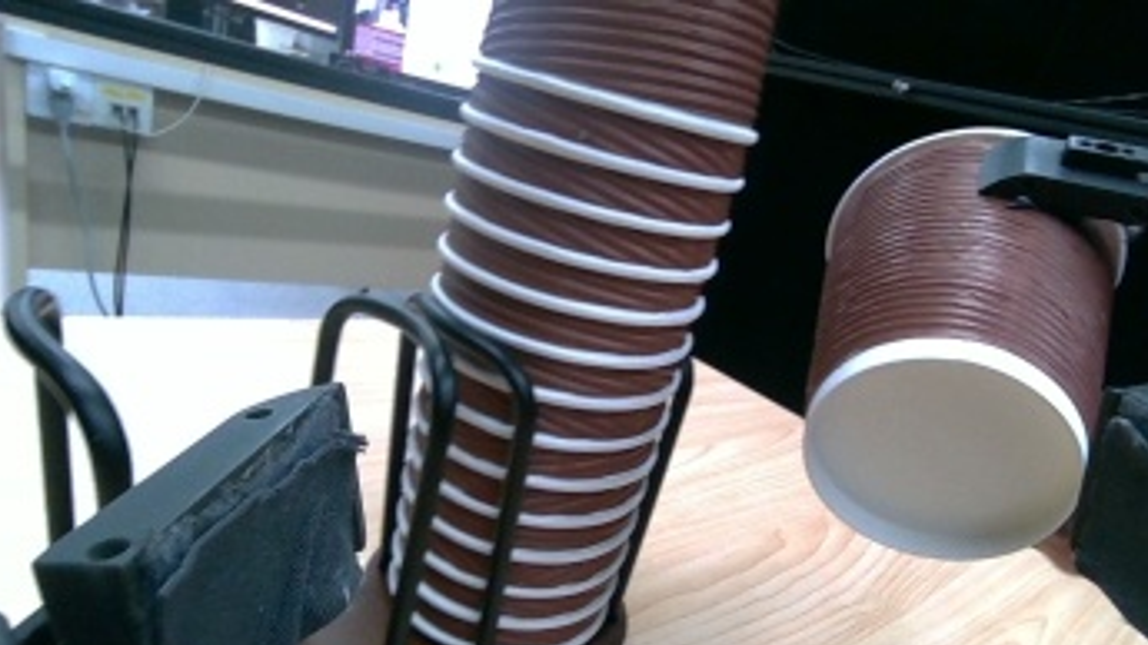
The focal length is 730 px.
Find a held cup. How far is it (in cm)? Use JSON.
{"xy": [950, 380], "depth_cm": 15.2}
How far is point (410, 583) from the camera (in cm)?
20.4
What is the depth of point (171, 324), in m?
0.459
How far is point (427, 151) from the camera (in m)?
1.644
